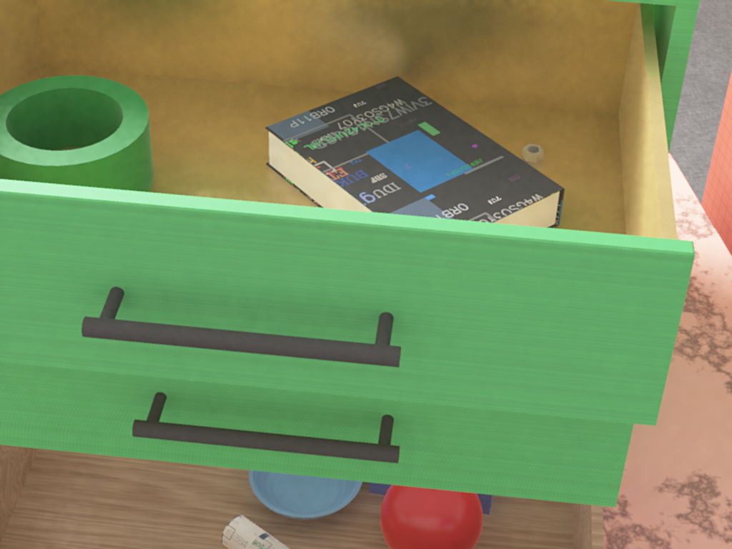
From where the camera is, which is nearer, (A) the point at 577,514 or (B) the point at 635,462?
(A) the point at 577,514

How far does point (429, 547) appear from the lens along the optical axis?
987 mm

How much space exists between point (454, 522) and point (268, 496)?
0.16 metres

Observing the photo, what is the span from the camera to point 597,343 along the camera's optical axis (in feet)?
2.38

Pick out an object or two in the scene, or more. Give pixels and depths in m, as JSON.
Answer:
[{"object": "book", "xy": [408, 161], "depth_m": 0.899}]

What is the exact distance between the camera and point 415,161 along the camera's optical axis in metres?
0.90

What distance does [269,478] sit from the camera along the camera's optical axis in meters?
1.08

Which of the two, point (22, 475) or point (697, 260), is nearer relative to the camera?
point (22, 475)

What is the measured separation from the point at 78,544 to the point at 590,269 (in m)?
0.52

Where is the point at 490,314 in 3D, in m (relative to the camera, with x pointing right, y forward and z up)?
(0.066, 0.723, -0.021)

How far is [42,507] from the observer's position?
3.490ft

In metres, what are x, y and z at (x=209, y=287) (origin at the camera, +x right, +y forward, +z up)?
(-0.084, 0.732, -0.007)

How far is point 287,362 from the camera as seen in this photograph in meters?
0.76

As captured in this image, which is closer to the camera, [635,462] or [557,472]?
[557,472]

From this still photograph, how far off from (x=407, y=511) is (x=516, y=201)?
0.26 meters

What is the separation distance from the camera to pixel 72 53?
1029 millimetres

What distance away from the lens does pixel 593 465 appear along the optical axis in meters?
0.88

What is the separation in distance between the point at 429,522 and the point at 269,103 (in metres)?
0.33
